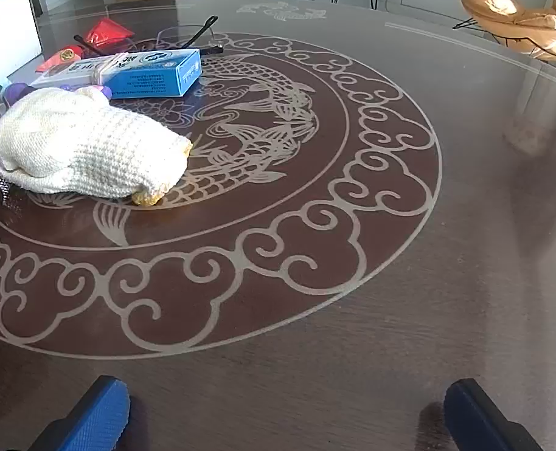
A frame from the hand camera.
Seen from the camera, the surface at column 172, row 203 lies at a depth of seventeen centimetres.
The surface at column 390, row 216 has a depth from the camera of seventeen centimetres.
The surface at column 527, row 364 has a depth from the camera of twelve centimetres.
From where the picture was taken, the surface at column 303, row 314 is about thirteen centimetres away.
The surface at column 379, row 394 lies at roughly eleven centimetres from the camera.
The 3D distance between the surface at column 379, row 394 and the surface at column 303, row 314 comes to four centimetres.
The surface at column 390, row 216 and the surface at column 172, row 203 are ten centimetres apart.
